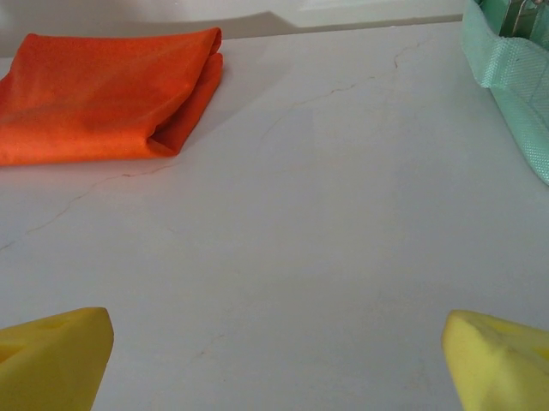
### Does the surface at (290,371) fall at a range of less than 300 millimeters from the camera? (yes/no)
yes

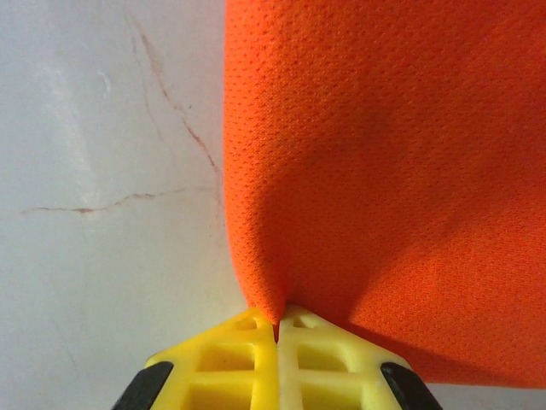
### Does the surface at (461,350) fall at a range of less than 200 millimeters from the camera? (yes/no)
yes

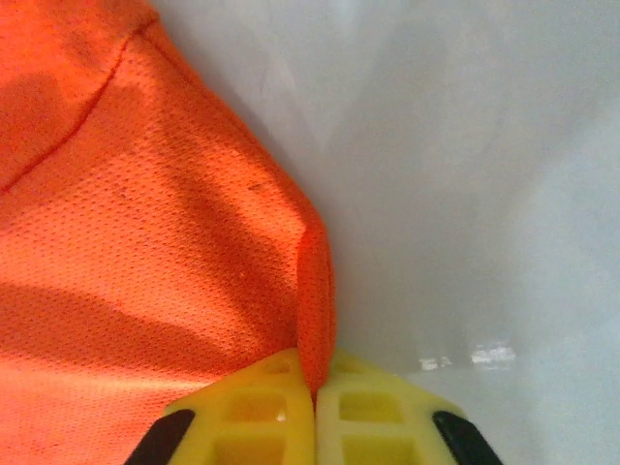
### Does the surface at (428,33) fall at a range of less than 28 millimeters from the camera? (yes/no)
no

